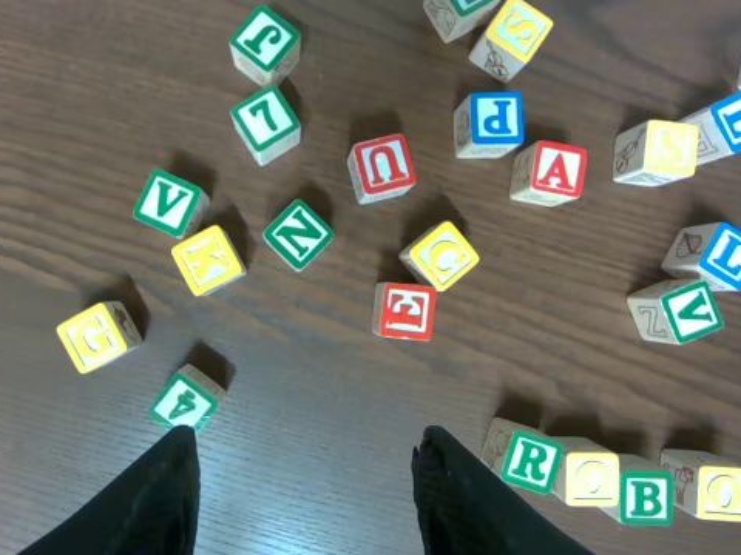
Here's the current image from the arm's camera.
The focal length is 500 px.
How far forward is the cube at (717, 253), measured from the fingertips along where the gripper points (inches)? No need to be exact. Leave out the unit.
7
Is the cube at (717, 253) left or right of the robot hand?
right
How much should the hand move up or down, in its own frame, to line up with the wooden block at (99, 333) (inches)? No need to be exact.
down 3
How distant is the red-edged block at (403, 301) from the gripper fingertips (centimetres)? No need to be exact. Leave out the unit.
19
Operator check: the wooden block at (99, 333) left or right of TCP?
left
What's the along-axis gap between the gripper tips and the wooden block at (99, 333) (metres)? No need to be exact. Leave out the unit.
0.16
